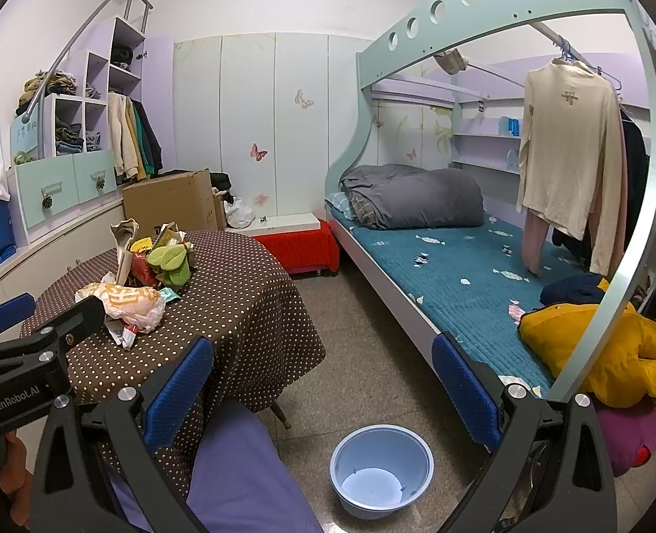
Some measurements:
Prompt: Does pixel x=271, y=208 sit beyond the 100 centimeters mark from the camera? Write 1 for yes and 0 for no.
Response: 1

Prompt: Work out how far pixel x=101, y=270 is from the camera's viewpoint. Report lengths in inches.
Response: 18.0 inches

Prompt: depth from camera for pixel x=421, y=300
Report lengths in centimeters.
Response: 84.2 centimeters

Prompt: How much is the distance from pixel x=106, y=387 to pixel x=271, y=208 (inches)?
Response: 73.6 inches

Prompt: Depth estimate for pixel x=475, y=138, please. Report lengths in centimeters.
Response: 178.1 centimeters

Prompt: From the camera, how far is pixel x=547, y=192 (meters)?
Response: 0.680 meters

